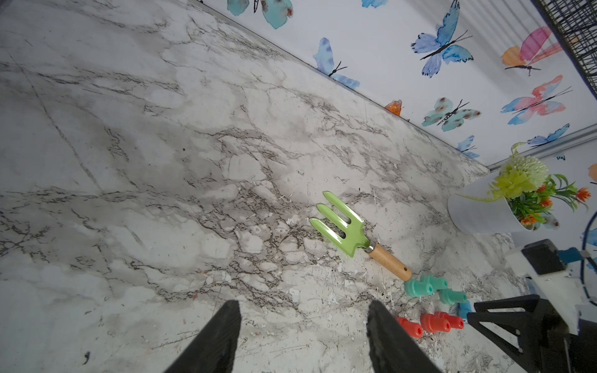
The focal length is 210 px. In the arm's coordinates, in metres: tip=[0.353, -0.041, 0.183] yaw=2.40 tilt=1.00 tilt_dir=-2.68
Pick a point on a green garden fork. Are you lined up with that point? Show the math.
Green garden fork: pixel (342, 226)
Going straight down, the gripper lands at: (226, 299)
Gap right in the picture ≈ 0.163 m
Gap up in the picture ≈ 0.097 m
Picture right, in the arm's axes = (cos(yaw), sin(yaw)) = (cos(2.40), sin(2.40)) = (-0.737, 0.675)
Picture up, in the arm's axes = (-sin(yaw), cos(yaw)) = (-0.675, -0.737)
Move = gap right × picture right + gap up × picture up = 0.163 × (-0.737, 0.675) + 0.097 × (-0.675, -0.737) = (-0.186, 0.039) m
Goal = tip + move = (0.353, -0.041) + (-0.186, 0.039) = (0.167, -0.002) m
Distance to move = √((-0.186)² + 0.039²) = 0.190 m
Lined up (within 0.02 m)? 0.190 ≥ 0.02, so no
